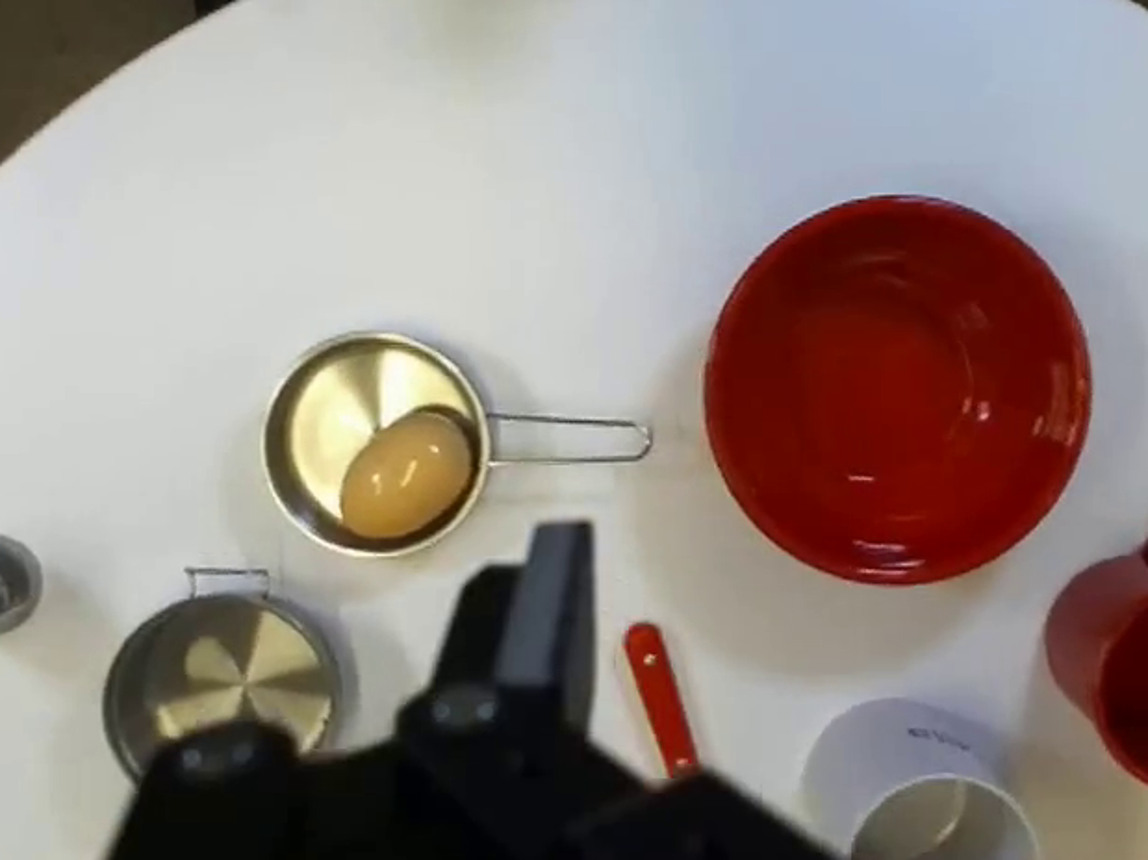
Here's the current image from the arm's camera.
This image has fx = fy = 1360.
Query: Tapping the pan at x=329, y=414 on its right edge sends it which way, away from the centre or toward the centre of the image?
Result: Away from the centre
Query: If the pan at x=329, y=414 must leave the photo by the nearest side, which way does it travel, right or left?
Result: Left
